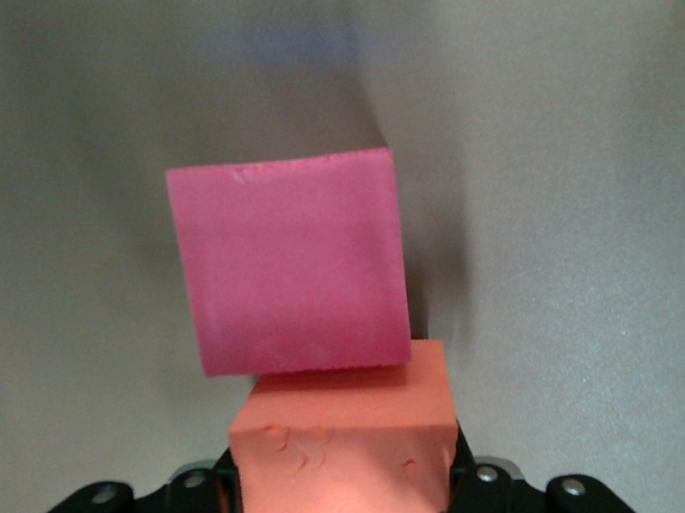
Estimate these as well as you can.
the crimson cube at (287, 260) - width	5.9 cm
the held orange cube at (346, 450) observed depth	11.7 cm
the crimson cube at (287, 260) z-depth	12.5 cm
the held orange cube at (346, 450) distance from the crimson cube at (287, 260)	5.2 cm
